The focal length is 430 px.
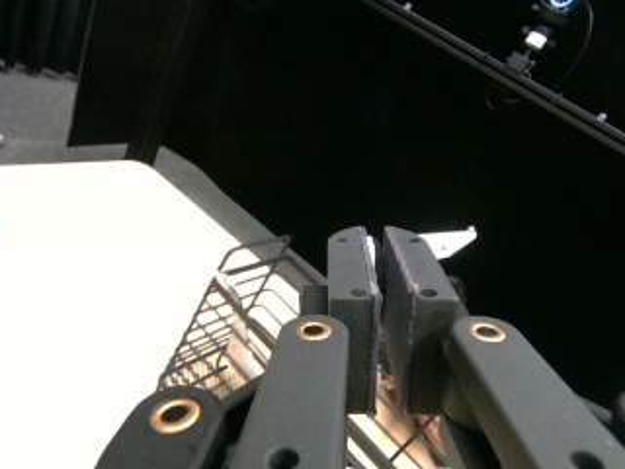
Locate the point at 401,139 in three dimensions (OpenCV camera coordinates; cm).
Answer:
(25.8, -27.4, 121.5)

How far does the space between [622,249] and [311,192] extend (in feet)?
2.907

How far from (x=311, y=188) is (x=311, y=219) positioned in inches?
4.19

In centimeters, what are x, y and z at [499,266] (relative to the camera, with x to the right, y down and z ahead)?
(51.1, 8.8, 113.1)

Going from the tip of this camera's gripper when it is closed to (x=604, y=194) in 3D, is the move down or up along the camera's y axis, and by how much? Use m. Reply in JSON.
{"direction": "up", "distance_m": 0.103}

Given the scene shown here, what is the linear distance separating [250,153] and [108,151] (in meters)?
0.656

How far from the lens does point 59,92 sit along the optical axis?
2157 millimetres

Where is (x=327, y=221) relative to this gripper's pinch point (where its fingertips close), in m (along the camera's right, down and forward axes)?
(0.035, -0.050, 1.297)

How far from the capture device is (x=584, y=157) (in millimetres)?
968

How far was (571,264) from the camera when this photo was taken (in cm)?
103.1

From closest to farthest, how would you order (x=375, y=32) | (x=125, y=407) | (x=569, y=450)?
(x=569, y=450) → (x=125, y=407) → (x=375, y=32)

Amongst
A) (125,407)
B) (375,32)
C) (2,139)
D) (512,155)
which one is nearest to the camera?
(125,407)

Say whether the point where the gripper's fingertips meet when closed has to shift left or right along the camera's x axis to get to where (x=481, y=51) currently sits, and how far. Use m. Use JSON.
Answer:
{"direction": "right", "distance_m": 0.394}

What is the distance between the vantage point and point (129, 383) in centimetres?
32.4

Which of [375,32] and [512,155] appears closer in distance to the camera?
[512,155]

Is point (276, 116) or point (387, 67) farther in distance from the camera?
point (276, 116)

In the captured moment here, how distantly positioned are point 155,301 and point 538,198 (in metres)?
0.977

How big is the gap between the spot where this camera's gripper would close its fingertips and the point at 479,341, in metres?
0.048

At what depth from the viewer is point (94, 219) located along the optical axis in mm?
458

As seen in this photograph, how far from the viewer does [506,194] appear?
1084mm

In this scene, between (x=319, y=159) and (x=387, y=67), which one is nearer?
(x=387, y=67)

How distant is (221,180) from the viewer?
1622mm

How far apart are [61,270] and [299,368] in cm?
38.8

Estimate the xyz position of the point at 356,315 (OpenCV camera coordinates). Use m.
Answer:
(0.008, 0.015, 0.080)

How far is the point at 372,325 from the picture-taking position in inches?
3.17

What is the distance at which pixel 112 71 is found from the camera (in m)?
1.396

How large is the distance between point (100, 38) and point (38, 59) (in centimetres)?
112.5
